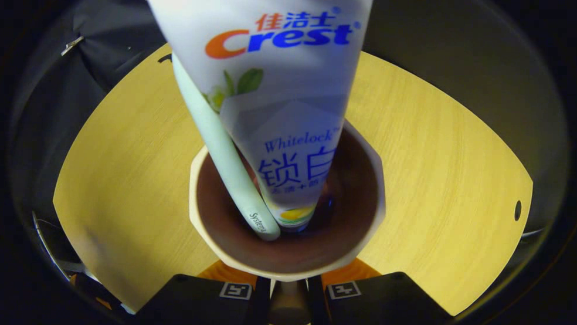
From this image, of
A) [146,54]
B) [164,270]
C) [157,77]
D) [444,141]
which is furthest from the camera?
[146,54]

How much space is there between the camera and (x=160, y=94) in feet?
0.83

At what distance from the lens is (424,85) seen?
24.1cm

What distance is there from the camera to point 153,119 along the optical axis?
234 mm

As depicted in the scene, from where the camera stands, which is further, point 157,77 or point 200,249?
point 157,77

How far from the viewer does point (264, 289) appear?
0.214 feet

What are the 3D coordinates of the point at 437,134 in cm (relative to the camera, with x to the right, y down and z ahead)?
(21.7, -4.2, 20.8)

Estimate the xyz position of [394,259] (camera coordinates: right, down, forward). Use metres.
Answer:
(0.117, 0.125, 0.159)

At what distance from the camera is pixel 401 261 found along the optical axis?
15.6cm

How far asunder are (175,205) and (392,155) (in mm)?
266

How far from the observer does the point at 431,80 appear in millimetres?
229

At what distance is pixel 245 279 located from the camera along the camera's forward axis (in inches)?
2.88

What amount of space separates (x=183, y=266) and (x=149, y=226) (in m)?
0.07

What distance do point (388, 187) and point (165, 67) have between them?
1.496 feet

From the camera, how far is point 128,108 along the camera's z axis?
0.816ft

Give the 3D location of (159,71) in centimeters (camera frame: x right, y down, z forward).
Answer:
(-26.8, -20.9, 27.8)

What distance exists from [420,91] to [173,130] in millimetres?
392

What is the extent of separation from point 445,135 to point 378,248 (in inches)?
8.11

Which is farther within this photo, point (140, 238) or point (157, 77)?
point (157, 77)

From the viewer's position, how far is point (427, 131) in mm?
211

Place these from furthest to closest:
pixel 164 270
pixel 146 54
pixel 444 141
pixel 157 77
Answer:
1. pixel 146 54
2. pixel 157 77
3. pixel 444 141
4. pixel 164 270

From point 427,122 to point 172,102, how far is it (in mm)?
393
